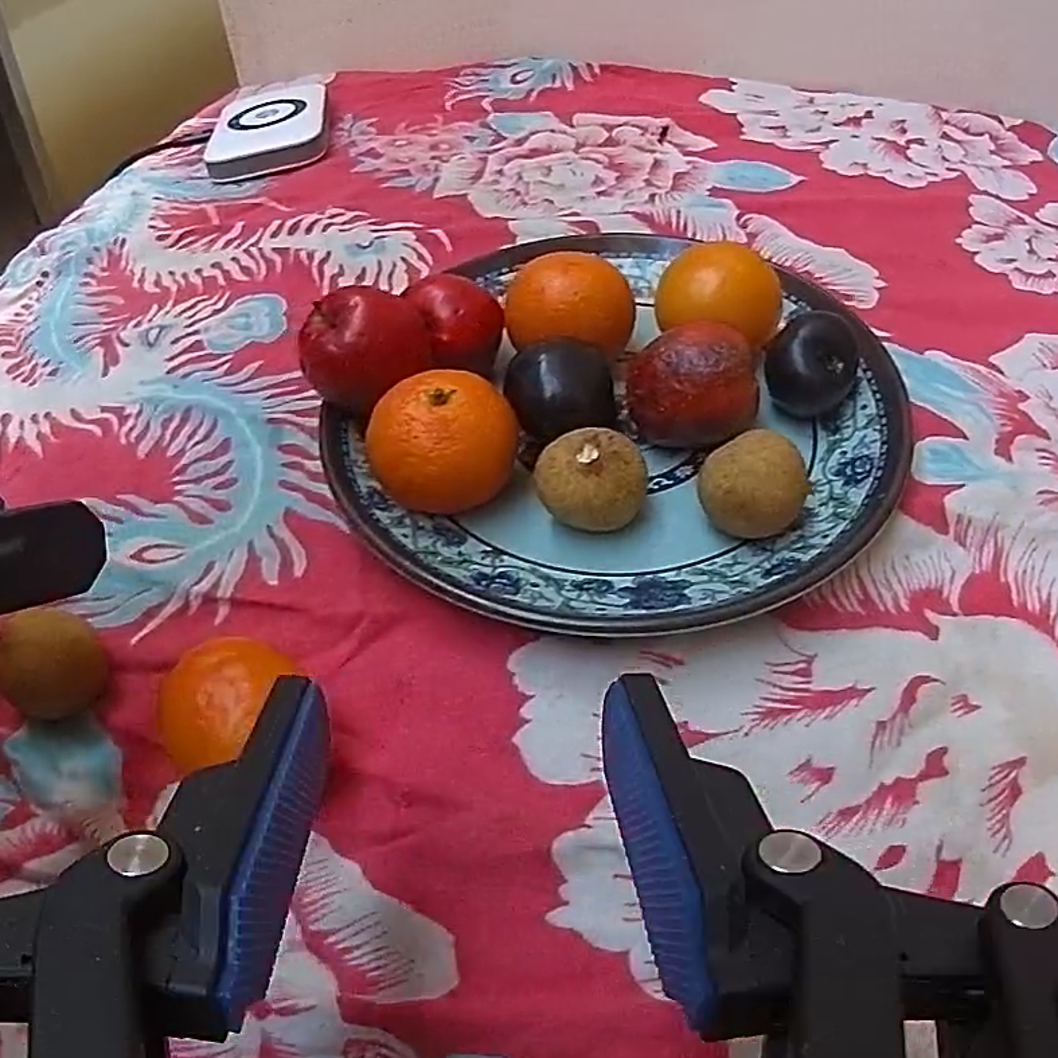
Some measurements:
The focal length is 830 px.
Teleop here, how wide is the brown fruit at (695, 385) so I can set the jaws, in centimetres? 3.1 cm
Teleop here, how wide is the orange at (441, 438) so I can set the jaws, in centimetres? 3.3 cm
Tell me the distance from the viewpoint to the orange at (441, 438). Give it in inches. 7.0 in
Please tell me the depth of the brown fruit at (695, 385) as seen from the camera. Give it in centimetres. 18.2 cm
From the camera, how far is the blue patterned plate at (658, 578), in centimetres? 17.2 cm
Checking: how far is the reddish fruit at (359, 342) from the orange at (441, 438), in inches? 1.3 in
